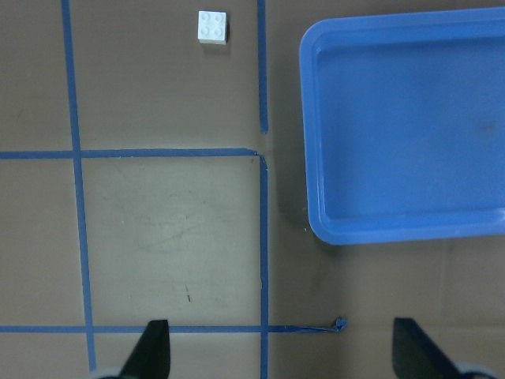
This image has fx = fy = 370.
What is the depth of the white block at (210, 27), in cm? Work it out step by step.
Actual size ≈ 3.3 cm
Opposite edges: (198, 27), (226, 27)
Apparent size = 226 − 198 = 28 px
Depth = focal length × actual size ÷ apparent size = 370 × 3.3 ÷ 28 = 43.6 cm
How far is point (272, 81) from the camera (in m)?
0.458
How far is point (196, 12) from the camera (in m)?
0.448
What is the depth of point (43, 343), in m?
0.508
